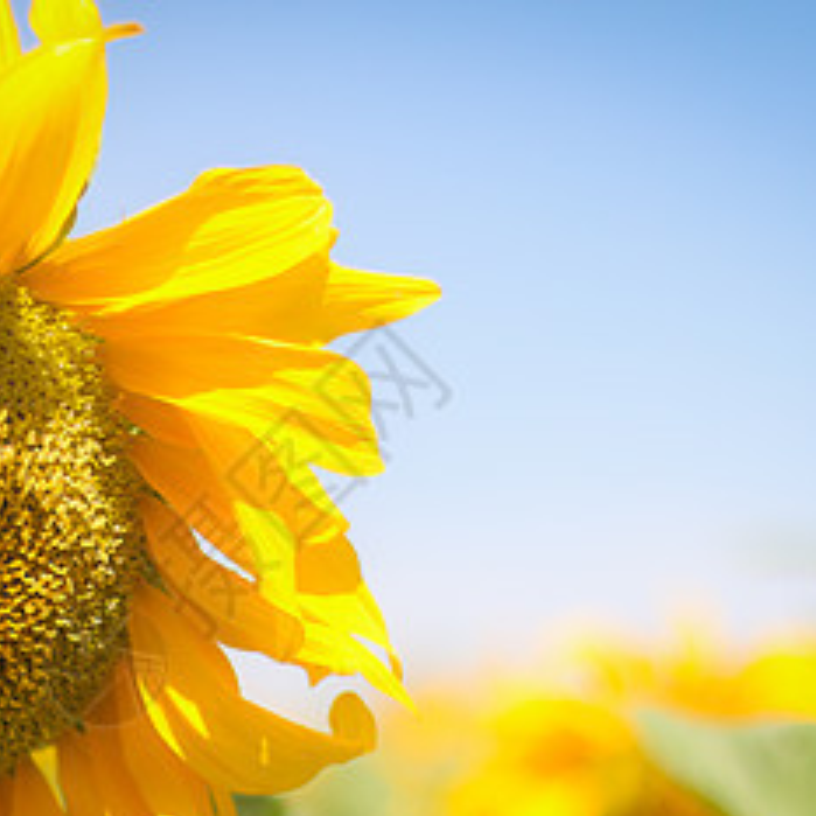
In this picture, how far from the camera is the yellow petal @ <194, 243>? approx. 49.7 centimeters
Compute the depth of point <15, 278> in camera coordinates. approx. 51.1 centimeters
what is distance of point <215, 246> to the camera approx. 49.6 centimeters
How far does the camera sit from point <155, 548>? approx. 53.7 centimeters
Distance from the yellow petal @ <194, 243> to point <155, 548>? approx. 8.5 centimeters
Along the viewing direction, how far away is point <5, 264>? approx. 50.7 centimeters
